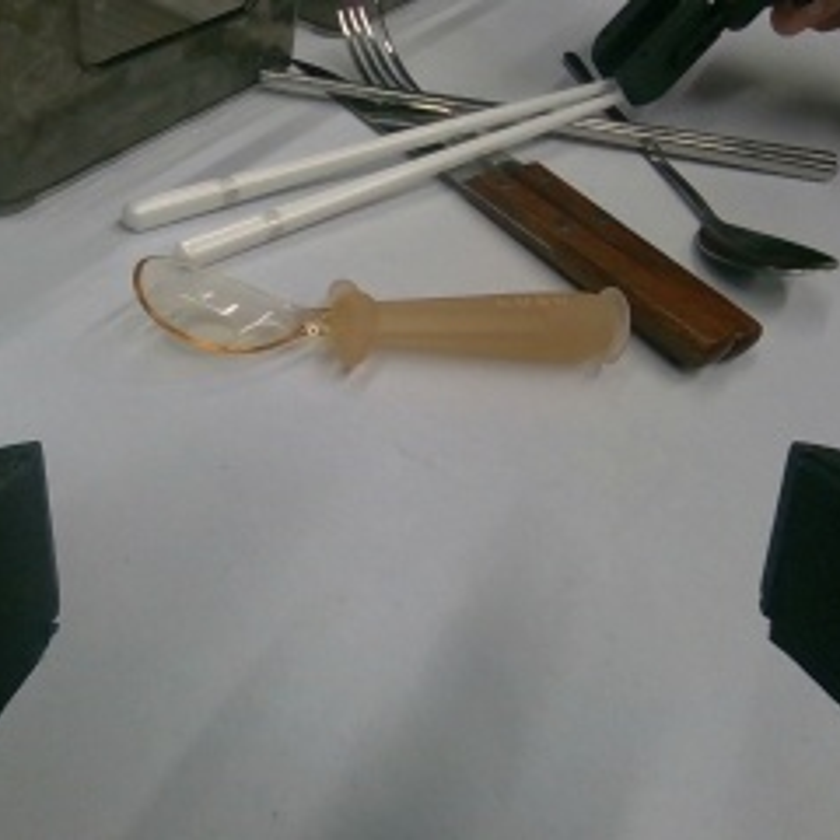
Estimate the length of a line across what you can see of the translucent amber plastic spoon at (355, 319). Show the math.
Real size ~ 12.5 cm
Edges: (146, 305), (625, 339)
Size in the image = sqrt((625 - 146)**2 + (339 - 305)**2) = 480 px
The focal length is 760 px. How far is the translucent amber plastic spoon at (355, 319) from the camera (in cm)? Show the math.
Distance = focal length * real size / size in the image = 760 * 12.5 / 480 = 19.8 cm
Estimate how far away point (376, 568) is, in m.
0.157
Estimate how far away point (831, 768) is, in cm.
14.3
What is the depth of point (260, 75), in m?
0.283
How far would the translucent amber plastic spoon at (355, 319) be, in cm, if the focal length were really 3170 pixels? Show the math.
Distance = focal length * real size / size in the image = 3170 * 12.5 / 480 = 82.6 cm
